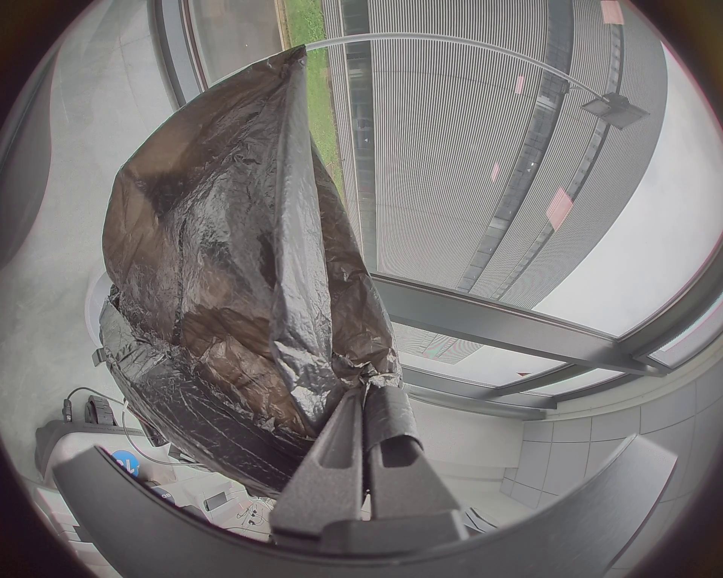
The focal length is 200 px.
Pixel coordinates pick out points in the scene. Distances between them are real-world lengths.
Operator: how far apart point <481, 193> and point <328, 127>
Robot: I get 0.429 metres.
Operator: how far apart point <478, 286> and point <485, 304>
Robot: I get 0.085 metres.
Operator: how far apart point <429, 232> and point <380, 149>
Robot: I get 0.288 metres.
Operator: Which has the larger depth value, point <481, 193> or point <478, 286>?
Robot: Point <478, 286> is more distant.
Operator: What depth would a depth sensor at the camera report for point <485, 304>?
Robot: 0.726 metres, roughly.
